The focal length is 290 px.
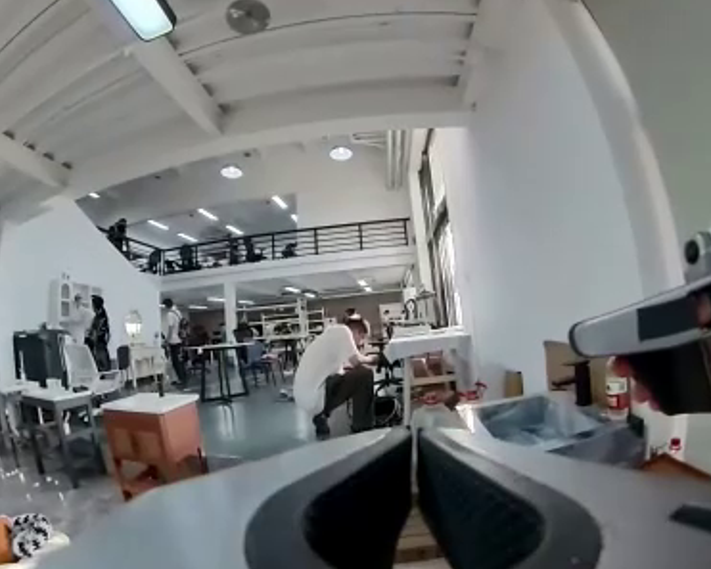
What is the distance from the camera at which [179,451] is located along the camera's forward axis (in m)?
1.723

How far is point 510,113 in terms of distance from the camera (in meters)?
1.332

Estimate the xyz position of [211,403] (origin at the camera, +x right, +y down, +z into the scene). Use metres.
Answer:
(-1.934, 1.544, 3.607)

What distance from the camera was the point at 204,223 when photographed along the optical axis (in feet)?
19.759

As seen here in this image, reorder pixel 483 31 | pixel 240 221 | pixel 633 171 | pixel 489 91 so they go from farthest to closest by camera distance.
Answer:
pixel 240 221, pixel 489 91, pixel 483 31, pixel 633 171

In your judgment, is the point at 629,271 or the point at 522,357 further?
the point at 522,357

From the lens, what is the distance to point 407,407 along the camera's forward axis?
6.557 feet

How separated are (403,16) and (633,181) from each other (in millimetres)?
1560

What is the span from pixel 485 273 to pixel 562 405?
1391 mm

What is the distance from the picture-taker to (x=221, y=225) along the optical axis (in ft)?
19.623

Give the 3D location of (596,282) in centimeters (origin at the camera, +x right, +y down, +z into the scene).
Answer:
(89.1, -0.7, 84.9)

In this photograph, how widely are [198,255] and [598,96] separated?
680.0cm

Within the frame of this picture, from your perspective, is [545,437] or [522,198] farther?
[522,198]

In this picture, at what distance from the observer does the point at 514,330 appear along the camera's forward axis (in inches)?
66.46

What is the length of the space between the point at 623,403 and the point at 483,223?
1.684 metres

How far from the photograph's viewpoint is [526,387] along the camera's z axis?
5.099 feet

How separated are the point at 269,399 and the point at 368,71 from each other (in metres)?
3.736

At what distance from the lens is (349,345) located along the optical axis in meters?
2.221

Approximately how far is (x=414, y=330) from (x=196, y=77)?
8.631 ft

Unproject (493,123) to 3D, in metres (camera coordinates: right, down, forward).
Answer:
(0.854, -1.055, 1.582)

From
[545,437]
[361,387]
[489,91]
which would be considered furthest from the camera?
[361,387]

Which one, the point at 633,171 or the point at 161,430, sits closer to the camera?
the point at 633,171

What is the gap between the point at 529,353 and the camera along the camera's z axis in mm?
1479
